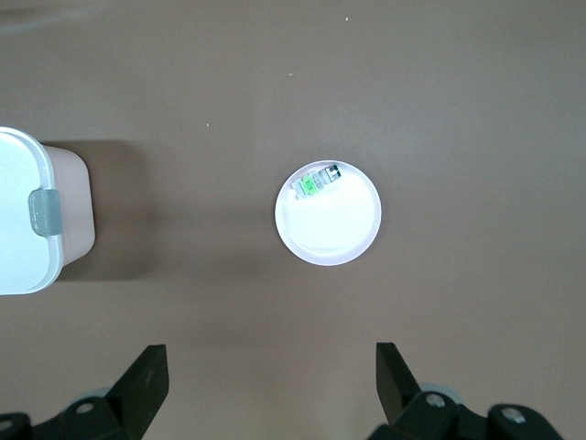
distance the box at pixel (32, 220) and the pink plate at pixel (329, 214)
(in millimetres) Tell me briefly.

Straight line: 451 millimeters.

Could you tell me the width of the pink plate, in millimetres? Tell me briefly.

Just about 186 millimeters.

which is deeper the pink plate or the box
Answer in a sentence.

The pink plate is farther.

